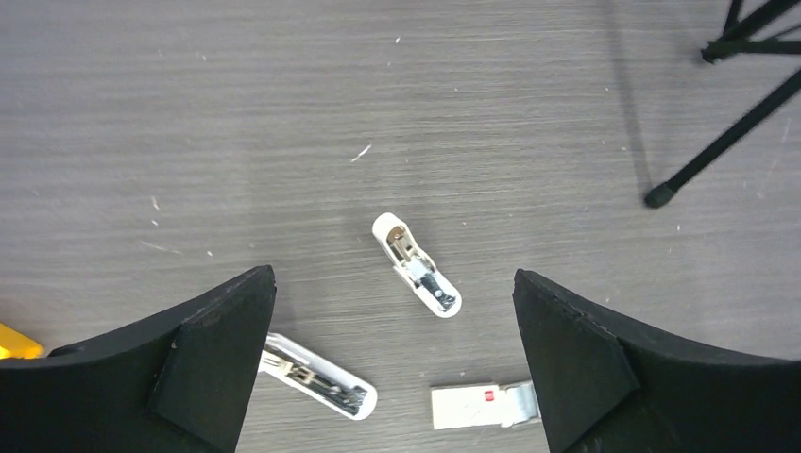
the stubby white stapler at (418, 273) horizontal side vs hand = right
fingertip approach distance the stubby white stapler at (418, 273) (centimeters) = 11
